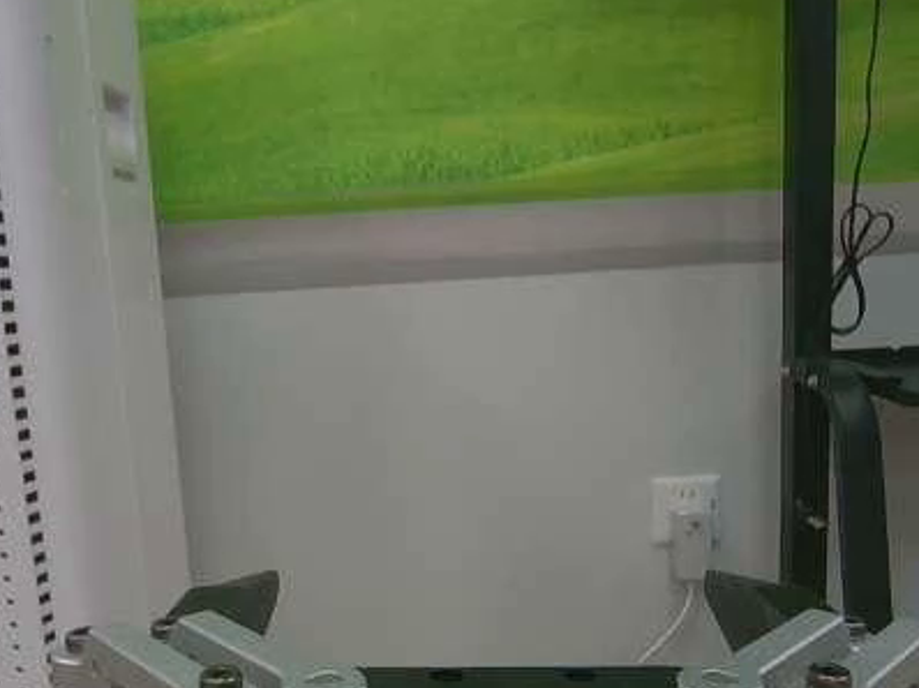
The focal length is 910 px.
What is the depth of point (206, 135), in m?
1.039
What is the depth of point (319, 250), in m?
1.067
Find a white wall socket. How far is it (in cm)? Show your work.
Location: (677, 492)
Edge pixels: (652, 510), (719, 510)
Size in pixels = 719 - 652 = 67 px
Real size ≈ 8.2 cm
Depth = focal length × real size / size in pixels = 910 × 8.2 / 67 = 111.4 cm
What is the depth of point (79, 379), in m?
0.618
